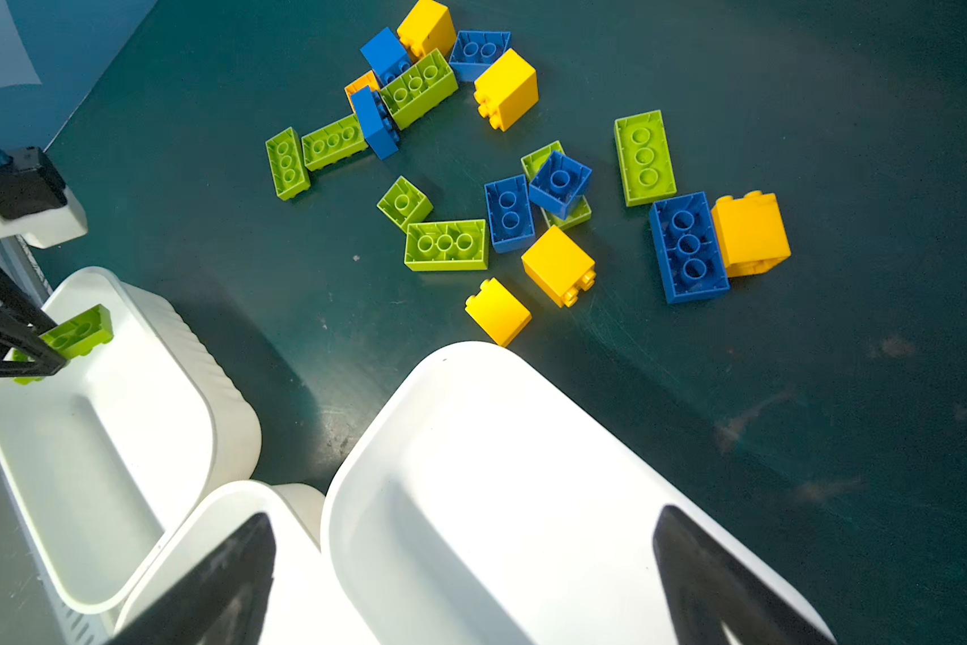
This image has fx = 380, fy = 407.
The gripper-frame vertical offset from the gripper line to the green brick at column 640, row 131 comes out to 7.5 centimeters up.
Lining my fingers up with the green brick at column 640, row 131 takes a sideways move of 14.0 centimeters right.
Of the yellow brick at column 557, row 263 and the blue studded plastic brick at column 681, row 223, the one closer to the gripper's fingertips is the yellow brick.
